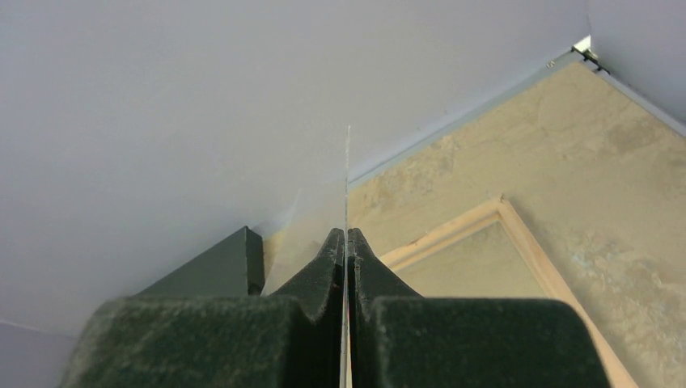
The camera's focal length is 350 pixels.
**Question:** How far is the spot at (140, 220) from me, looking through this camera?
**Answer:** I'd estimate 58.9 cm.

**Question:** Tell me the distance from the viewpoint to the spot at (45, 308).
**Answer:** Somewhere near 71.5 cm.

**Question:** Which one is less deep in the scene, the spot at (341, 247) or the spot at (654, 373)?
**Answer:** The spot at (341, 247), by the look of it.

